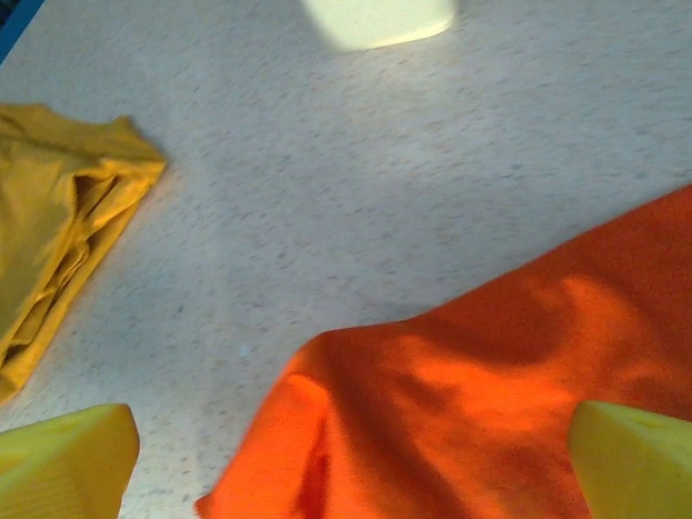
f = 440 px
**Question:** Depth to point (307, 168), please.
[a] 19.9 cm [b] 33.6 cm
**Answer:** b

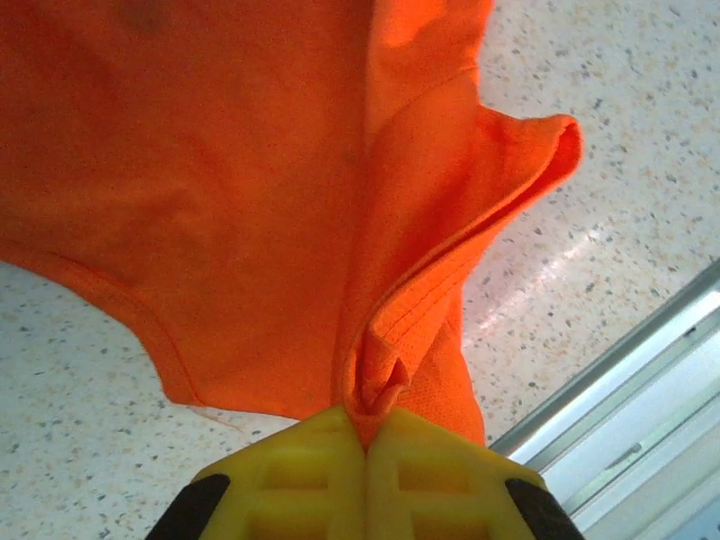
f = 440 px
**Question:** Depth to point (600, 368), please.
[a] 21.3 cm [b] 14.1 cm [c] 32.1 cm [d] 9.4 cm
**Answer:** a

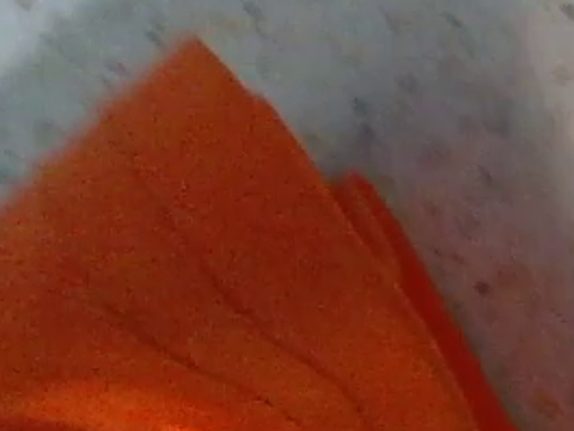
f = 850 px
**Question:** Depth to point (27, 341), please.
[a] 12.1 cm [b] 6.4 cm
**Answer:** a

